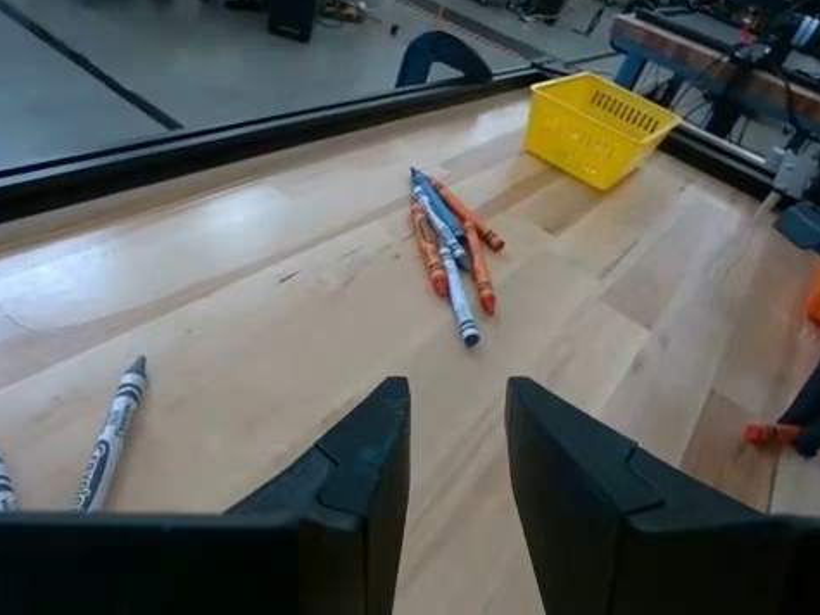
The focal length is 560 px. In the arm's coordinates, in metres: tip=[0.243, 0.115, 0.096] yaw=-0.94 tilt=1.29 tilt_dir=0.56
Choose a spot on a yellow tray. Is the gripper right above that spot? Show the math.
Yellow tray: pixel (599, 126)
Going straight down, the gripper lands: below the image
Offset right in the image ≈ 0.162 m
Offset up in the image ≈ 0.396 m
Image right, in the arm's axes = (cos(yaw), sin(yaw)) = (cos(-0.94), sin(-0.94)) = (0.590, -0.808)
Image up, in the arm's axes = (-sin(yaw), cos(yaw)) = (0.808, 0.590)
Move = offset right · image right + offset up · image up = 0.162 · (0.590, -0.808) + 0.396 · (0.808, 0.590) = (0.416, 0.103) m
Target = tip + move = (0.243, 0.115) + (0.416, 0.103) = (0.659, 0.218) m
Distance to move = √(0.416² + 0.103²) = 0.429 m
Lined up (within 0.02 m)? 0.429 ≥ 0.02, so no
